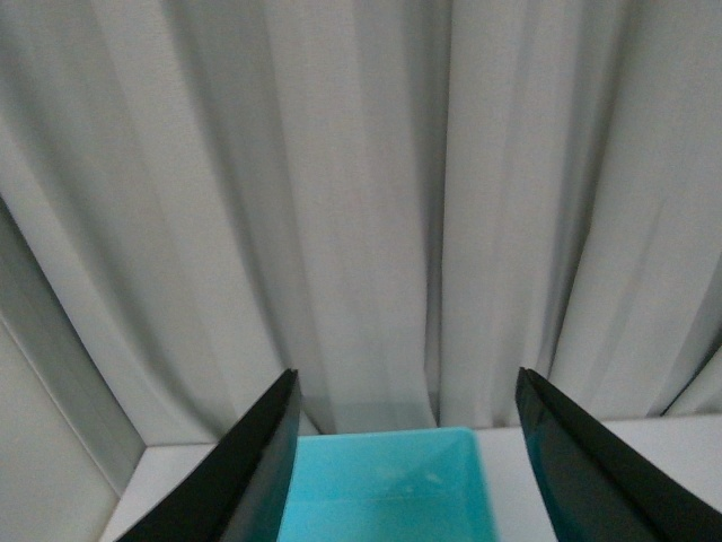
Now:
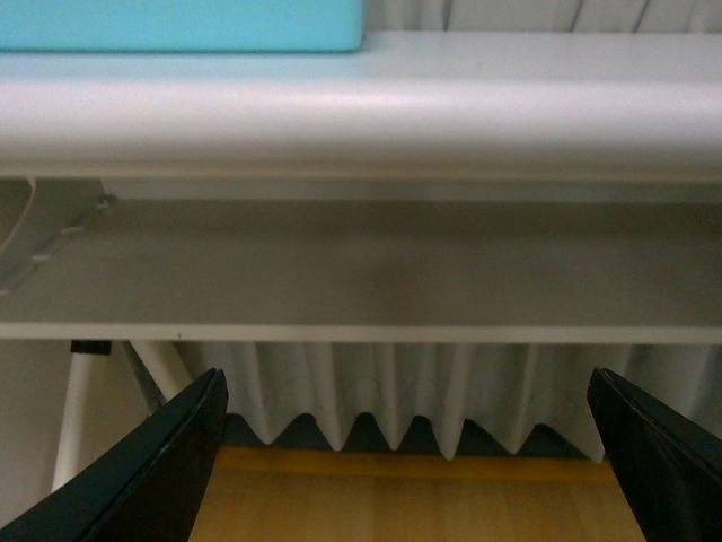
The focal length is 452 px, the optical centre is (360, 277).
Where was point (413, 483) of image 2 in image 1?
out of view
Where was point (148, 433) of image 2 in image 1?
on the gripper
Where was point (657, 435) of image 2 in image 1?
on the gripper
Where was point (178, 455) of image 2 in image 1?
on the gripper
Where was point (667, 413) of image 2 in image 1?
on the gripper
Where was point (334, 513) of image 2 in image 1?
out of view
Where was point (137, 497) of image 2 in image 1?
on the gripper
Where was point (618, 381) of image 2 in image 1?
on the gripper
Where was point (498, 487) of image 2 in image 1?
out of view
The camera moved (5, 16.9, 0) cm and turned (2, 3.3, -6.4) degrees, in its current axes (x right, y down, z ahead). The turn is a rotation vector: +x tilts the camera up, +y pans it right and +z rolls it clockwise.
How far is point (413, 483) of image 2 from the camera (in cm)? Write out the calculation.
Match in image 1: out of view, so can't triangulate
Depth ≈ 80.8 cm
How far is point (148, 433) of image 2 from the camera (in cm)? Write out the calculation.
Match in image 1: it moves with the camera, so can't triangulate
Depth ≈ 7.6 cm
